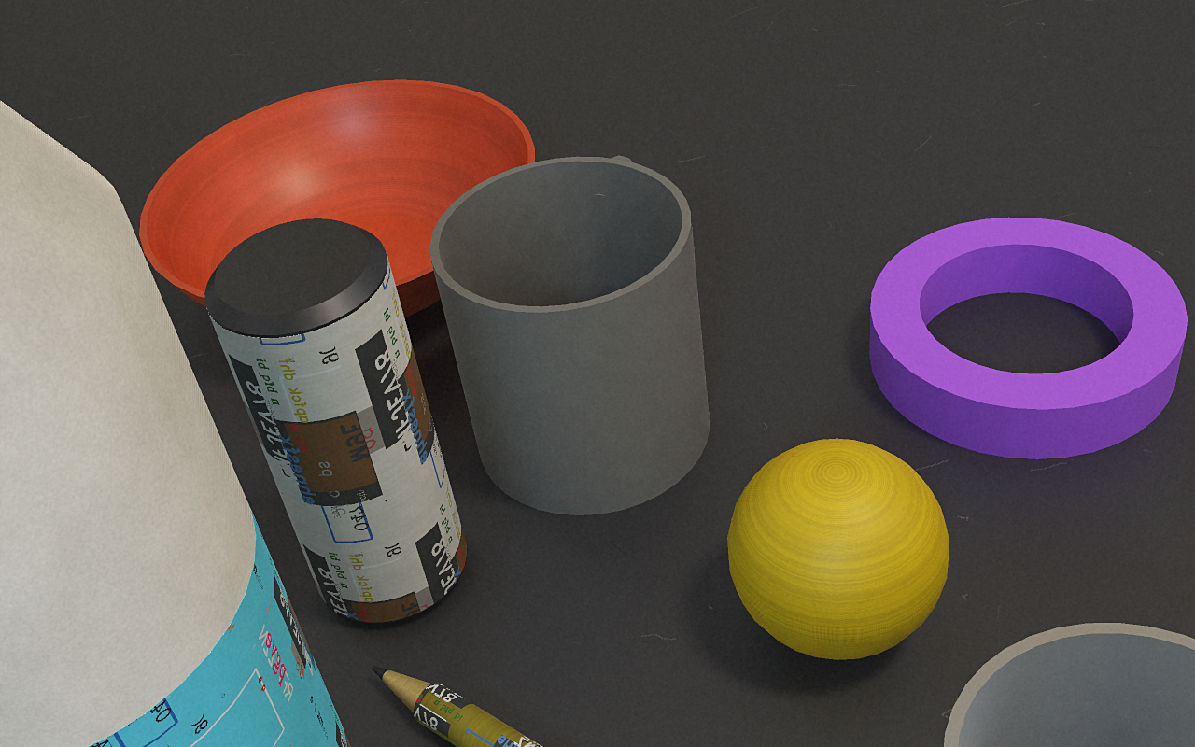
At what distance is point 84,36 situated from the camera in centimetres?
83.2

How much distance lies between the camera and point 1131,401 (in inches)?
18.52

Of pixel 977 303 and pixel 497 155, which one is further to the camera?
pixel 497 155

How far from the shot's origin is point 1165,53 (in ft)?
2.200

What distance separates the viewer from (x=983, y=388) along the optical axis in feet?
1.562

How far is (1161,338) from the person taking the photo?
484 mm

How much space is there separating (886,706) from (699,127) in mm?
342

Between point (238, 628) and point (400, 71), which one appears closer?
point (238, 628)

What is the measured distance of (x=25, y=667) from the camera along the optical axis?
0.230 meters

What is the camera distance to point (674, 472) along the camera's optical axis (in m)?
0.489

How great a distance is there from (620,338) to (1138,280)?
20.8 centimetres

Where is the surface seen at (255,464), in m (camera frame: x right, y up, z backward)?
(-0.132, -0.035, -0.527)

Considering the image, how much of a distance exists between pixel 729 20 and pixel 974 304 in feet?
0.898

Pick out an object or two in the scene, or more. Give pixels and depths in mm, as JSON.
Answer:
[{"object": "mug", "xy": [582, 367], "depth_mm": 441}]

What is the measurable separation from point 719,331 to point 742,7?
0.912 ft

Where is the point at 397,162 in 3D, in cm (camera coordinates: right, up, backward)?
(-9.5, 10.0, -64.8)

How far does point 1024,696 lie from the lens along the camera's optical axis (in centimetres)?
31.8

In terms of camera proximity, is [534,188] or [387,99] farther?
[387,99]
